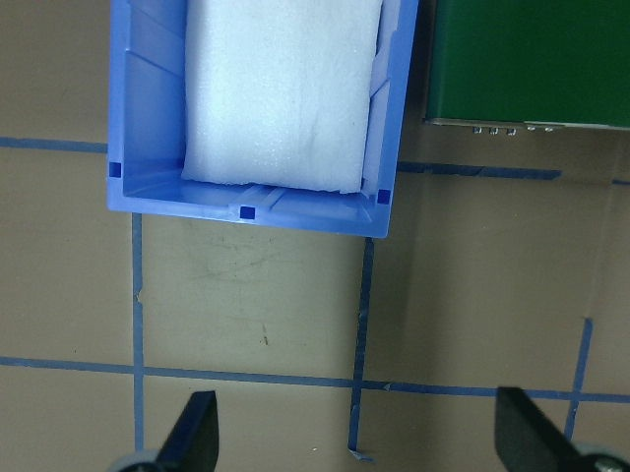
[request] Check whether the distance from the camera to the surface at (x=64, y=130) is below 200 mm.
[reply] no
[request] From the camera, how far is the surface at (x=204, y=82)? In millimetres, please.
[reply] approximately 405 mm
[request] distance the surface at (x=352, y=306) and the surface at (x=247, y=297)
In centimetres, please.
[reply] approximately 11.1 cm
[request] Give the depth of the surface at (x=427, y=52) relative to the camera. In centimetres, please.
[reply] approximately 42.7 cm
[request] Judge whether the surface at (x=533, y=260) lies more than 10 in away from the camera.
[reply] yes
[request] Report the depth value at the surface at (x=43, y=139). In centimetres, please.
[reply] approximately 44.9 cm
